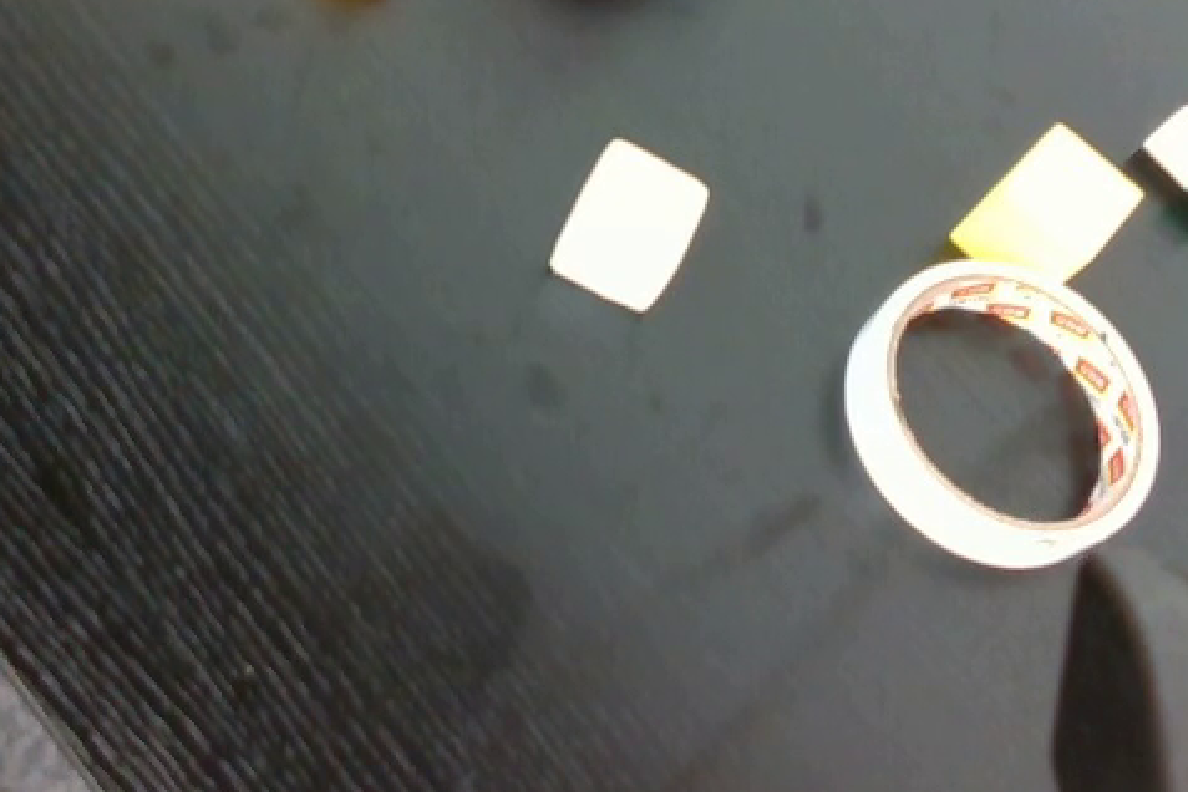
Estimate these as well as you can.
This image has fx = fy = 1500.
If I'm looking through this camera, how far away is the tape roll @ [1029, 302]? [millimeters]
497 mm.
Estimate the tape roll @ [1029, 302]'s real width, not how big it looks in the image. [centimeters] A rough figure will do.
Probably around 10 cm.
